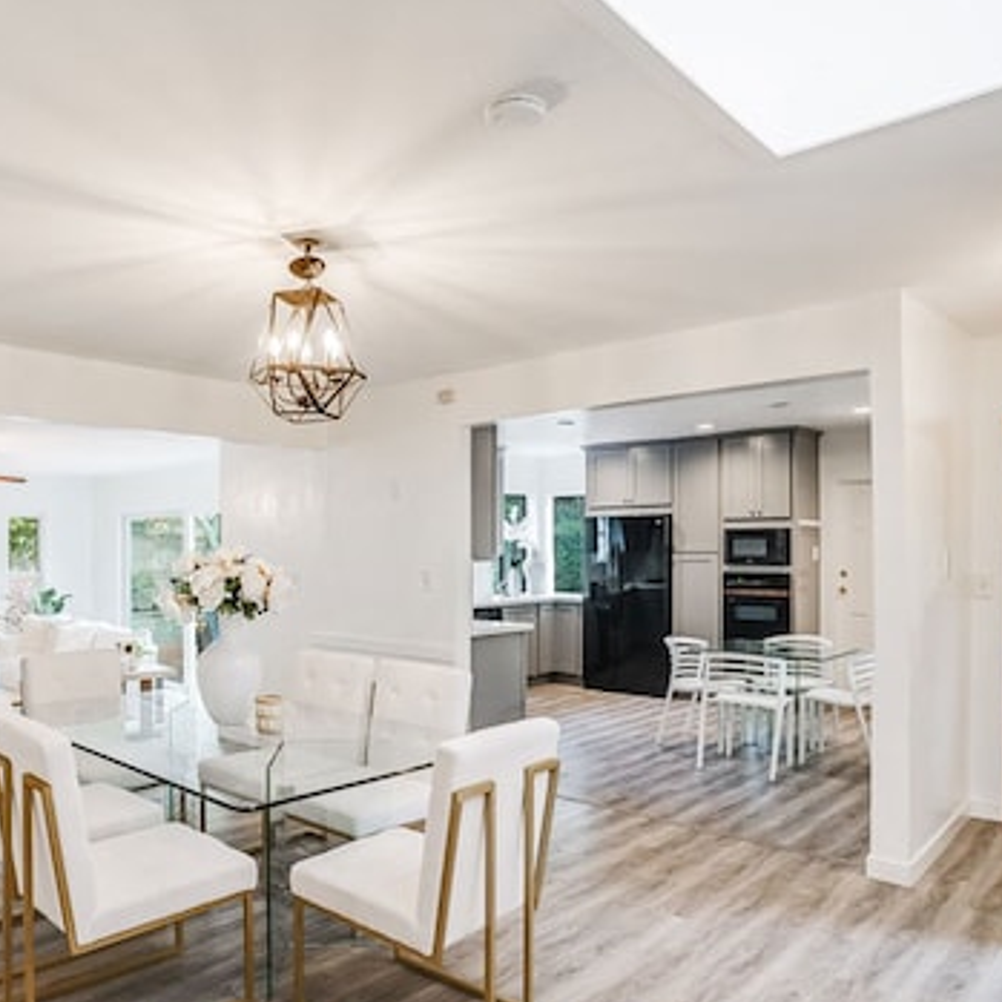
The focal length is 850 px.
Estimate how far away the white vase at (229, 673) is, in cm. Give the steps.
Endpoints: (229, 620), (229, 728)
Actual span: about 41.0 cm
Apparent span = 728 - 620 = 108 px
Depth = focal length * actual span / apparent span = 850 * 41.0 / 108 = 322.7 cm
